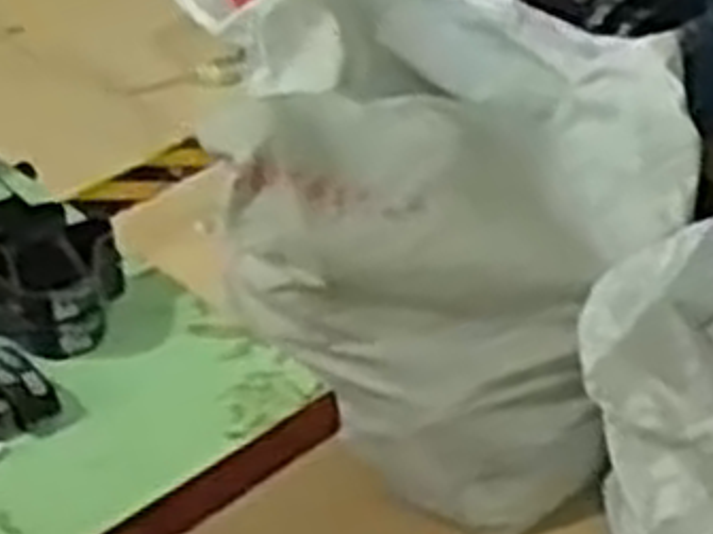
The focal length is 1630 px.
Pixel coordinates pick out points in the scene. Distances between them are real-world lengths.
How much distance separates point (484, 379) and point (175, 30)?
1073 millimetres

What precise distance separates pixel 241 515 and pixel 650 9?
2.901ft

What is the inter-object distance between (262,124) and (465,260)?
339 millimetres

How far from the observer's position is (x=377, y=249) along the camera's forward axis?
195.8cm

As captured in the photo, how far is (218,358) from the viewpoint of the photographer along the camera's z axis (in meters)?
1.26

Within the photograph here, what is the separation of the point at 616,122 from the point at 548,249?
196 mm

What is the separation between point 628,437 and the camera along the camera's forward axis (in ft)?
6.35

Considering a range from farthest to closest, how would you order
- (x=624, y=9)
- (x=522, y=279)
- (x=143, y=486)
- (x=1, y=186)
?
(x=624, y=9) → (x=522, y=279) → (x=1, y=186) → (x=143, y=486)

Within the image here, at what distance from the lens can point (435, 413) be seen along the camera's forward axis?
6.764 feet

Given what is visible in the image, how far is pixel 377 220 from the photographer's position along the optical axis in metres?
1.95

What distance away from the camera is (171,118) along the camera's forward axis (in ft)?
9.24

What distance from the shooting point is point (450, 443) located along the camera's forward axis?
207.7 centimetres

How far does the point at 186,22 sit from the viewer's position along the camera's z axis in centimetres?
277.9

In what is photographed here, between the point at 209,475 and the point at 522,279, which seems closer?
the point at 209,475

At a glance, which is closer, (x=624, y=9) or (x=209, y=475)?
(x=209, y=475)

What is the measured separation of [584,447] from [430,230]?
352mm

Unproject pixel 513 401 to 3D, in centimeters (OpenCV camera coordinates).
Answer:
(19.7, 16.8, 202.9)

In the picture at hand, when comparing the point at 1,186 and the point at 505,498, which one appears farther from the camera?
the point at 505,498

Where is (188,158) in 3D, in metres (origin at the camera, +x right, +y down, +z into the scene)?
(-0.265, -0.171, 2.617)

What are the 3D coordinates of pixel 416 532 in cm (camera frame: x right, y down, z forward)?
(7.4, 33.3, 203.5)

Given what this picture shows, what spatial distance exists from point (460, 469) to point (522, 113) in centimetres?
46.7

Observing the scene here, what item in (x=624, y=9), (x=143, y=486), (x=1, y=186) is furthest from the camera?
(x=624, y=9)

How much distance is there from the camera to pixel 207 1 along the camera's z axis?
2.75 metres
